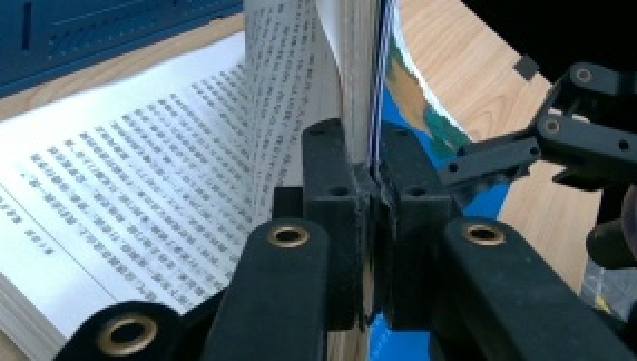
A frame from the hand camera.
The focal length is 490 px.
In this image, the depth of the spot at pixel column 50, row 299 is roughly 15 centimetres.
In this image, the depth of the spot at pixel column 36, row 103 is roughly 21 centimetres.
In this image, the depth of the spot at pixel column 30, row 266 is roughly 16 centimetres.
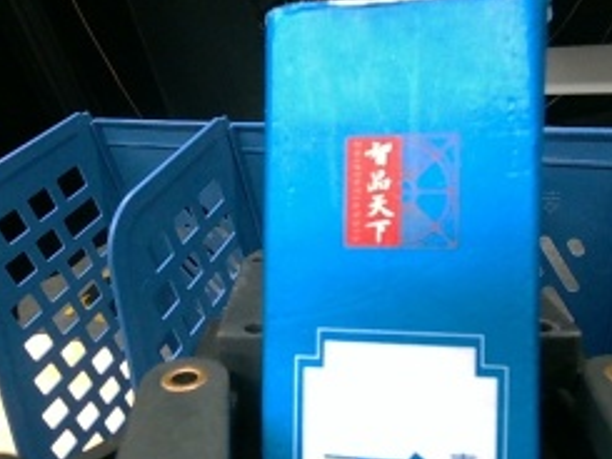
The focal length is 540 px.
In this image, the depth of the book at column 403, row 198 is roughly 7 centimetres.
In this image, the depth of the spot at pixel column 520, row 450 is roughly 6 centimetres.
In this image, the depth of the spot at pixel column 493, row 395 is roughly 6 centimetres.
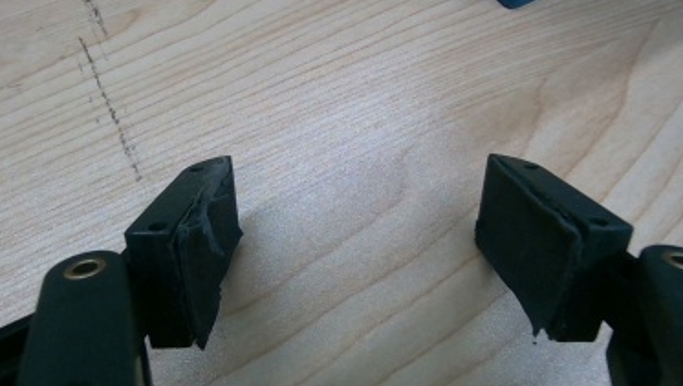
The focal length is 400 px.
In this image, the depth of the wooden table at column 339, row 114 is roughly 12 centimetres.
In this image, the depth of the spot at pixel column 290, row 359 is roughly 9 centimetres.
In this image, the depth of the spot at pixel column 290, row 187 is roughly 11 centimetres.
